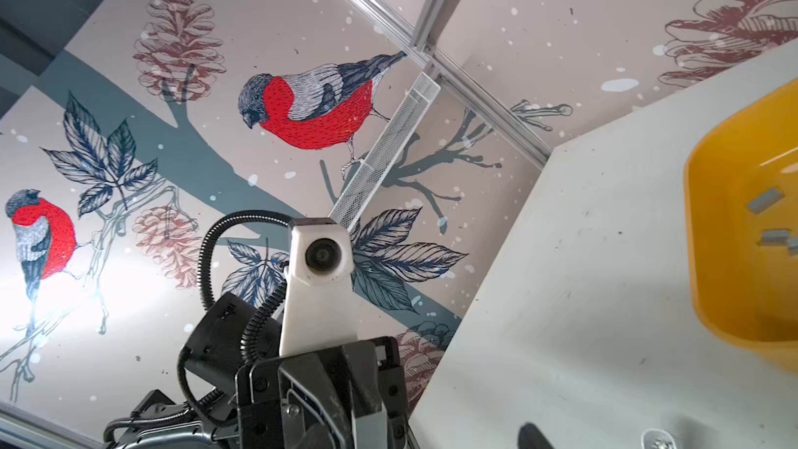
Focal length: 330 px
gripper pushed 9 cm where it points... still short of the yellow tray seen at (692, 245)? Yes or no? Yes
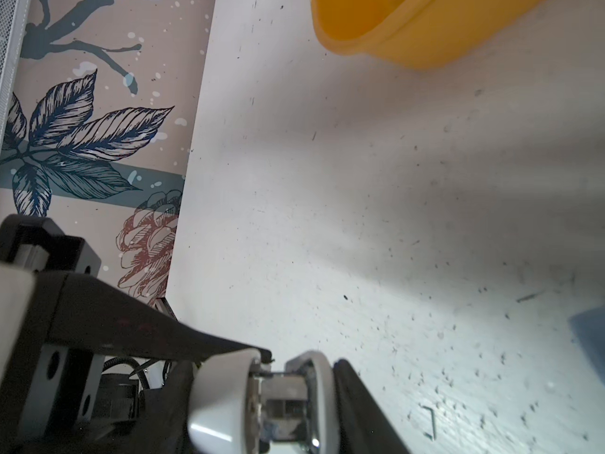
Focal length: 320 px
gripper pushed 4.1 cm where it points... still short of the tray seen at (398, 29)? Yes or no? Yes
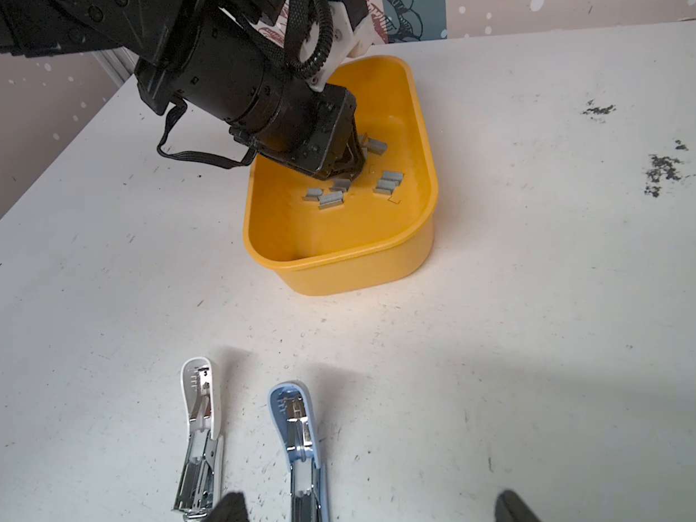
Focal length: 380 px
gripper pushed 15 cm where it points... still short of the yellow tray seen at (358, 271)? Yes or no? Yes
